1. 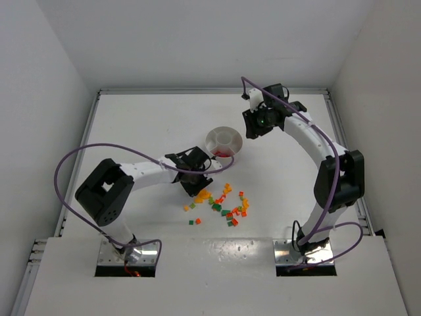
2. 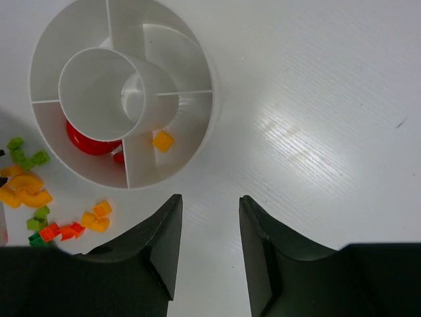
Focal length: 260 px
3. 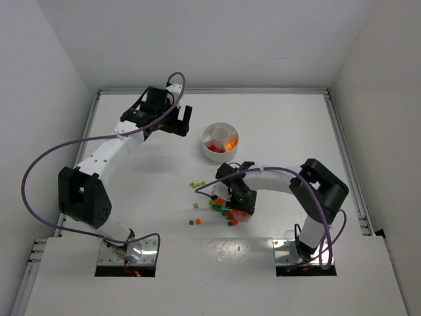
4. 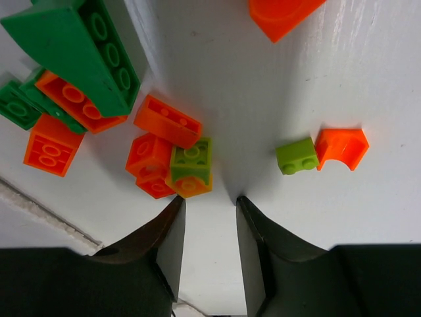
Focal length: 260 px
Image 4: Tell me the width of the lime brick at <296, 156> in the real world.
1.6 centimetres
